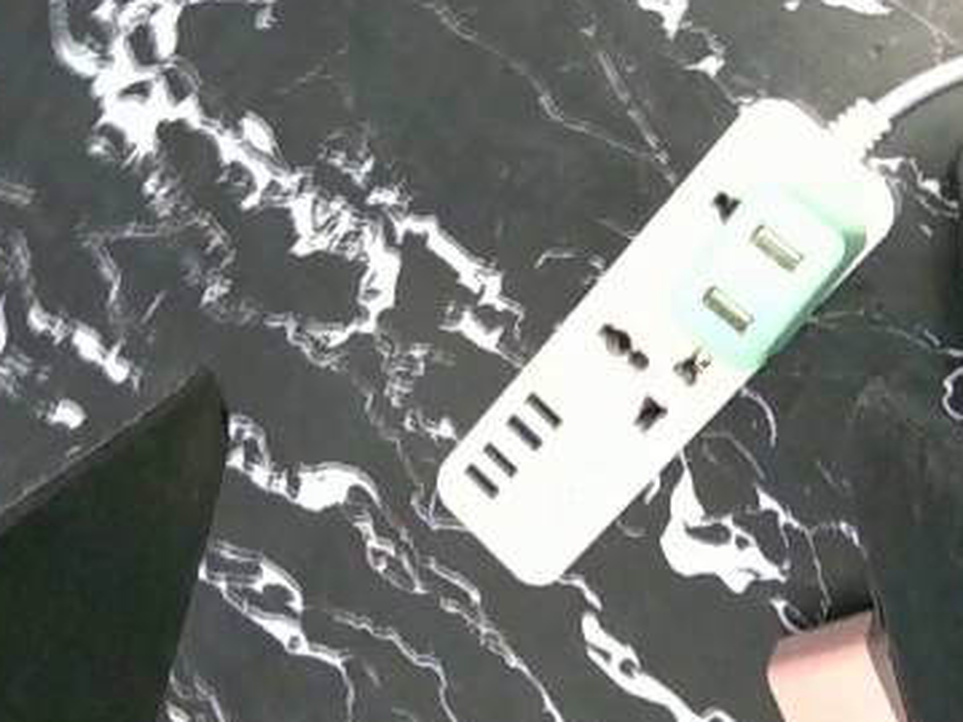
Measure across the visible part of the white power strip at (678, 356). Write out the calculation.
Actual size ≈ 4.8 cm
Edges: (596, 284), (725, 398)
Apparent size = sqrt((725 - 596)^2 + (398 - 284)^2) = 172 px
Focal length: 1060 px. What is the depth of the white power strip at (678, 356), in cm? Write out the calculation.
Depth = focal length * actual size / apparent size = 1060 * 4.8 / 172 = 29.6 cm
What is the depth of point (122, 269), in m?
0.398
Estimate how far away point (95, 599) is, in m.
0.109
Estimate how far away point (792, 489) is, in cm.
31.7
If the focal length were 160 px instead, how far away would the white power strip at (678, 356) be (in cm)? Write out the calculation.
Depth = focal length * actual size / apparent size = 160 * 4.8 / 172 = 4.5 cm
